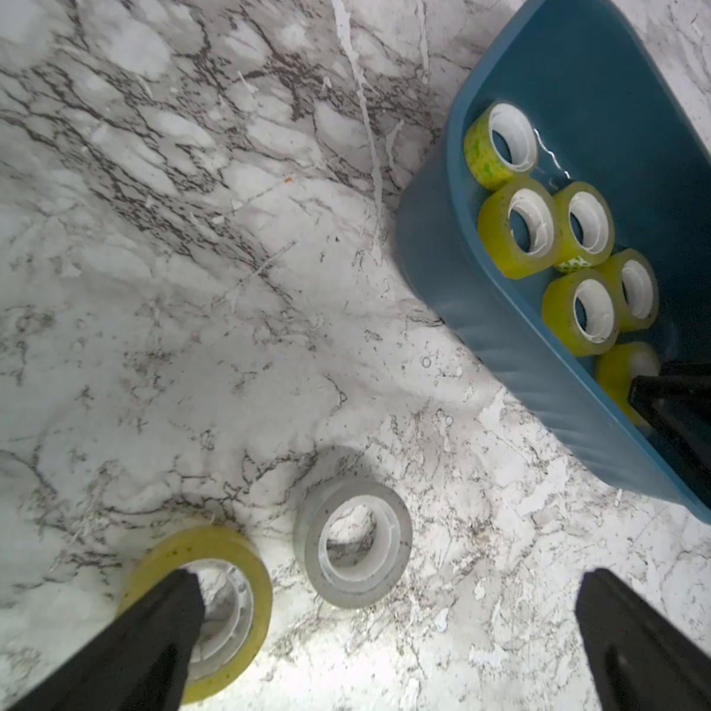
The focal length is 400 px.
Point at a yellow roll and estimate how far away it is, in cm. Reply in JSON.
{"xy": [580, 287], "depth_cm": 22.9}
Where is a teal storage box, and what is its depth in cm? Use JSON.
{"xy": [565, 63], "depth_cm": 20.5}
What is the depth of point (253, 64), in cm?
17.2
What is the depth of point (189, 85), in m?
0.159
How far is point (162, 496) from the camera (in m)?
0.143
